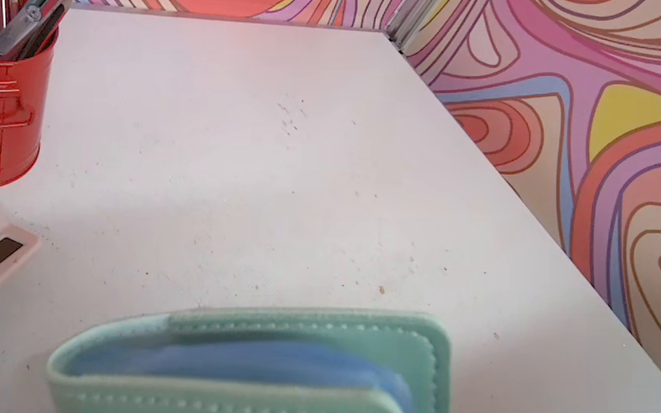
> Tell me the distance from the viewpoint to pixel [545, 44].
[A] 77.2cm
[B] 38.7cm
A
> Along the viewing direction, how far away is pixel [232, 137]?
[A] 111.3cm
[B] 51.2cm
B
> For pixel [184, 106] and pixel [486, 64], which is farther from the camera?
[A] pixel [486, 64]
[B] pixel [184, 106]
A
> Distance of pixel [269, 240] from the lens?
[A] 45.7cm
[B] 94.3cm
A
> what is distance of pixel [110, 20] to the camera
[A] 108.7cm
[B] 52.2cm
B
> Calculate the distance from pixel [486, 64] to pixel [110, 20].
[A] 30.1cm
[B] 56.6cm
B
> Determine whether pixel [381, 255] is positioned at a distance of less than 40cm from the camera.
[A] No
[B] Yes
A
